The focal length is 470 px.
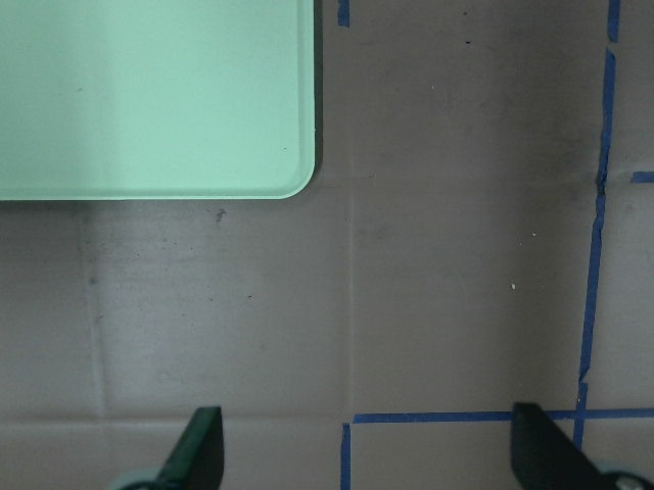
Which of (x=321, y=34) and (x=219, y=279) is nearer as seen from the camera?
(x=321, y=34)

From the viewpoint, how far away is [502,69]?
0.42 m

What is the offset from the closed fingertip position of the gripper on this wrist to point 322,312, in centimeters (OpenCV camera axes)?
(-2.1, 0.9, 29.7)

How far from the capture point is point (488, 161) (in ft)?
1.42

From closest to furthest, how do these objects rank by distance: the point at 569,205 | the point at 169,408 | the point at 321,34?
1. the point at 321,34
2. the point at 569,205
3. the point at 169,408

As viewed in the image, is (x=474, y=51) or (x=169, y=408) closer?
(x=474, y=51)

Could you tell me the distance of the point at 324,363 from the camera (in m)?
0.47

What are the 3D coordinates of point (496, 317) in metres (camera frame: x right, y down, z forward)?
(0.159, 0.074, 0.460)

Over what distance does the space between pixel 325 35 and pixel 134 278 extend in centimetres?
28.4

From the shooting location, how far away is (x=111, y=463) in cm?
48.3

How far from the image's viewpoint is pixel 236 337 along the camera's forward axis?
460 mm

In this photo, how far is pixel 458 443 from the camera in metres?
0.48

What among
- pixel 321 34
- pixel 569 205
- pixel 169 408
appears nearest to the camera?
pixel 321 34

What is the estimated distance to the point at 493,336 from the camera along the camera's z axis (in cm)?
46.4

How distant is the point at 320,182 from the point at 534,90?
0.21 meters

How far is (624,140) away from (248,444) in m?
0.47

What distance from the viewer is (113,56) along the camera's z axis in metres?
0.41

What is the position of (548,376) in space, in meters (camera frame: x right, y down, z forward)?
(0.215, 0.135, 0.472)

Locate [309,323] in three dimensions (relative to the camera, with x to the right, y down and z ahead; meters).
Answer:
(-0.023, 0.079, 0.458)

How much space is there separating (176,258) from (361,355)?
0.660 feet

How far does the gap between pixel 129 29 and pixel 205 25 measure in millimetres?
66

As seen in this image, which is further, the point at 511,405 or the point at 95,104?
the point at 511,405

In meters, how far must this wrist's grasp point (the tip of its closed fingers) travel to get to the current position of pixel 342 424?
0.34

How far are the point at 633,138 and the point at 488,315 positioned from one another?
0.21 m

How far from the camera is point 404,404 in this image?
1.558 feet

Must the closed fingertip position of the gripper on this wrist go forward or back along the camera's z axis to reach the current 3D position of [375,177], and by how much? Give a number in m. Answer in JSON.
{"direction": "forward", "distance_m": 0.275}

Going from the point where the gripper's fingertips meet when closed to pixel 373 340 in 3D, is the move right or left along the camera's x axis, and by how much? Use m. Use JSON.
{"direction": "right", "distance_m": 0.029}
